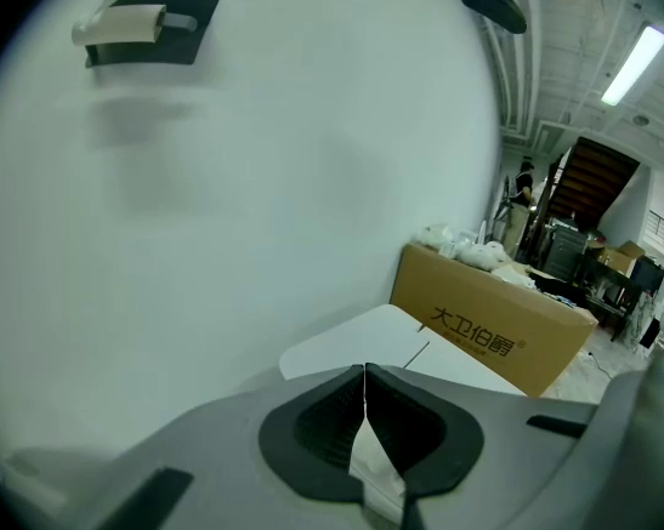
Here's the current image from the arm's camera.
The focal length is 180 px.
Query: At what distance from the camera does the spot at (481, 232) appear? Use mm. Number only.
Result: 1046
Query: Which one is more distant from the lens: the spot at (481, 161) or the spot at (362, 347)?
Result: spot at (481, 161)
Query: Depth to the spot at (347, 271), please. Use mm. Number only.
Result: 565
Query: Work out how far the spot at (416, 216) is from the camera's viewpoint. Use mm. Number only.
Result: 752
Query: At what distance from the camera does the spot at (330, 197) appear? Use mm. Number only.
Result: 421
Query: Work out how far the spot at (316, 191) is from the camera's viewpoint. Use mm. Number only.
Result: 390
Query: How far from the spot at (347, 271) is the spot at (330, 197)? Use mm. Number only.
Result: 235
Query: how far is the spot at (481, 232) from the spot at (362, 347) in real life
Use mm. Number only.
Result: 1253
